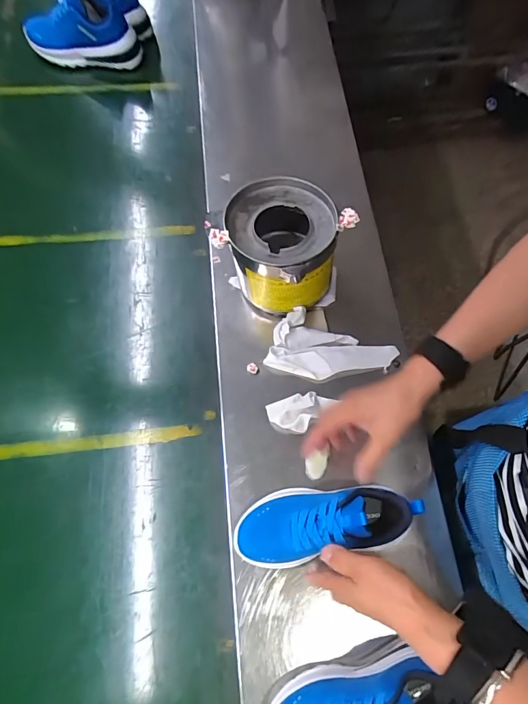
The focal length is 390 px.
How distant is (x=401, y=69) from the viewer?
147.3cm

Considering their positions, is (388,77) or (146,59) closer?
(146,59)

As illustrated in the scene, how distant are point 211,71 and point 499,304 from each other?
0.989 metres

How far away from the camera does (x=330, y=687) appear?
33.3 centimetres

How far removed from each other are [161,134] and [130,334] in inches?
16.36

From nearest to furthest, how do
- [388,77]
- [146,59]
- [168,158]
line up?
1. [168,158]
2. [146,59]
3. [388,77]

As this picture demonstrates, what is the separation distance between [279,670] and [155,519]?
23.0 cm

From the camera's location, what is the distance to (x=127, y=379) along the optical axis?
1.928 ft

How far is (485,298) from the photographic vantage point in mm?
343

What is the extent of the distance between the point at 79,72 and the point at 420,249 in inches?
45.90

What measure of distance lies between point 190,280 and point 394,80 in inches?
52.38

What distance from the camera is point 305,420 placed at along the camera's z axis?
494mm

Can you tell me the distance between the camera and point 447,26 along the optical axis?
1.423 m

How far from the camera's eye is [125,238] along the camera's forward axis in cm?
69.9

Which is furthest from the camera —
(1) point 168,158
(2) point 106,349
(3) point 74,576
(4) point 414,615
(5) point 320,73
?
(5) point 320,73

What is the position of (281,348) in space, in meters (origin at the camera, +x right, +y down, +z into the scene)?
(0.029, 0.003, 0.543)

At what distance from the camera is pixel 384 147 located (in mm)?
1663

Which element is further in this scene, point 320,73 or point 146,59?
point 320,73

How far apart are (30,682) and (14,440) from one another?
0.939 feet

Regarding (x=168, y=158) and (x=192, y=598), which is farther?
(x=168, y=158)

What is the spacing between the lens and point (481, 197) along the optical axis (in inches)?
63.49

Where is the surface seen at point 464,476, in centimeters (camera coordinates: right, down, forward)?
(28.2, 17.7, 48.6)

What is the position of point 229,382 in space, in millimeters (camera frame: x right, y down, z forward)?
(-41, 49, 536)
